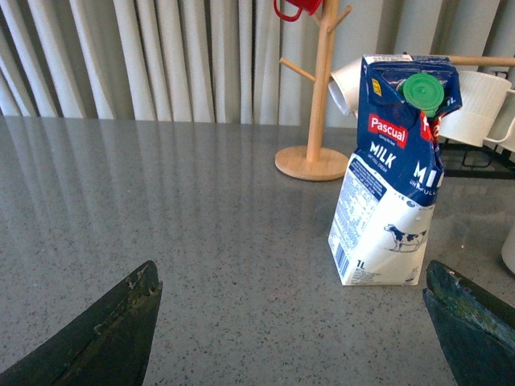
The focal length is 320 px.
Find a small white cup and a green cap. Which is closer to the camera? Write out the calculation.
Small white cup: at (467, 125), depth ≈ 46.9 cm
Green cap: at (422, 90), depth ≈ 22.5 cm
Depths: 22.5 < 46.9
Closer: green cap
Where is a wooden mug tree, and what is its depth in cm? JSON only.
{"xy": [311, 162], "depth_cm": 53.1}
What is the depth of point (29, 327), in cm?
25.1
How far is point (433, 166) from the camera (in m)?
0.212
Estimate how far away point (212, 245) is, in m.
0.350
